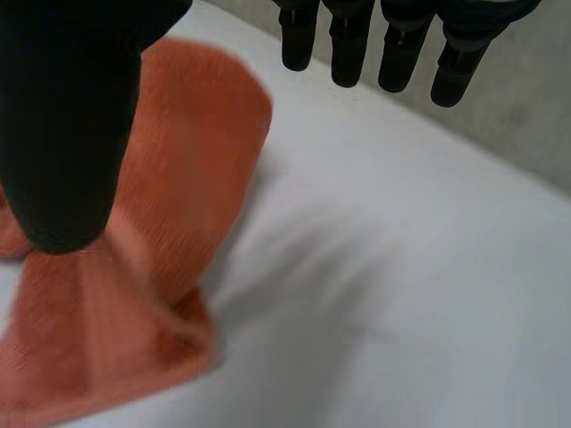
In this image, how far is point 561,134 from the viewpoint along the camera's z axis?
547mm

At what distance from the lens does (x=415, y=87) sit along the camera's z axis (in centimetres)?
65.3

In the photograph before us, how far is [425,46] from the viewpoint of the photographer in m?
0.62

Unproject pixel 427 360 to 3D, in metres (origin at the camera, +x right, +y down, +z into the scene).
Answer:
(0.102, 0.105, 0.253)

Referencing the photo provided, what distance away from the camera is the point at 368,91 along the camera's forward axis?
0.69 meters

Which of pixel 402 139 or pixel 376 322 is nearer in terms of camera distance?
pixel 376 322

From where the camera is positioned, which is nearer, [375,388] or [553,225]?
[375,388]

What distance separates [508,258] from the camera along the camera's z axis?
14.62 inches

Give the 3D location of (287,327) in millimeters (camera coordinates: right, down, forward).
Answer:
(2, 79, 244)

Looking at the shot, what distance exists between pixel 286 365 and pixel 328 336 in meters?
0.04

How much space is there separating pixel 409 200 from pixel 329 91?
295 millimetres

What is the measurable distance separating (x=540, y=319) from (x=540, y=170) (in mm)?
372

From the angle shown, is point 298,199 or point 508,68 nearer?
point 298,199

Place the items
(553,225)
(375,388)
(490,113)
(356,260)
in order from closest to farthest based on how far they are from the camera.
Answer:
(375,388) < (356,260) < (553,225) < (490,113)

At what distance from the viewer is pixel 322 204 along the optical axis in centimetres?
35.1

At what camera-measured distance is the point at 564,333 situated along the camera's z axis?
1.002 feet

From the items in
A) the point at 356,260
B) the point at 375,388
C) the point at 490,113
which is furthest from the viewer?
the point at 490,113

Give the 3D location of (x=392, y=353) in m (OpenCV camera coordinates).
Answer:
(0.076, 0.100, 0.252)

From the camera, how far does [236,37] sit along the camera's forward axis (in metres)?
0.70

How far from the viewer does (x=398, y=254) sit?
328 millimetres

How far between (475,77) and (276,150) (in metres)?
0.41

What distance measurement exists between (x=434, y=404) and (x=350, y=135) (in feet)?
1.17

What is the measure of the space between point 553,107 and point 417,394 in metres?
0.53
